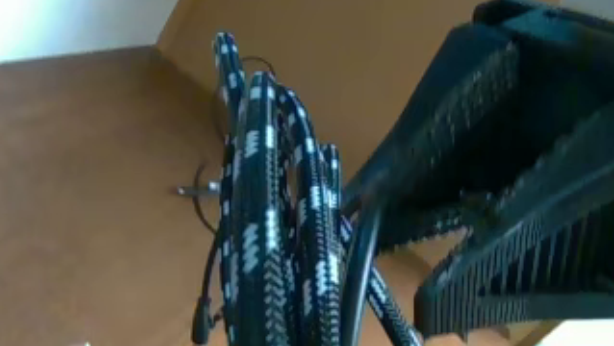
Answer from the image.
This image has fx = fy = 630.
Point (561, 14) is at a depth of 193 millimetres.
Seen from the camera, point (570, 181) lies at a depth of 140 millimetres.
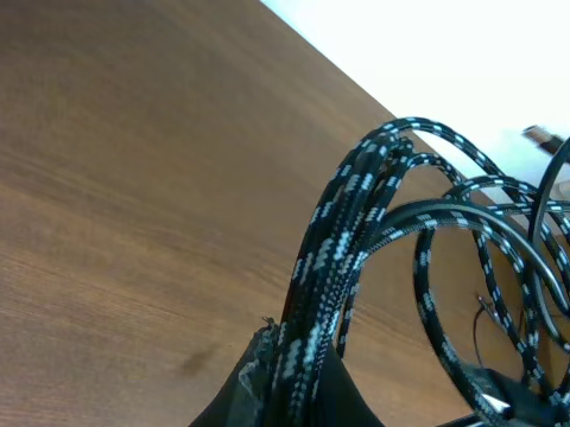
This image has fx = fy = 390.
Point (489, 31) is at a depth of 562 millimetres.
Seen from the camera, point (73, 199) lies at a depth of 359 millimetres.
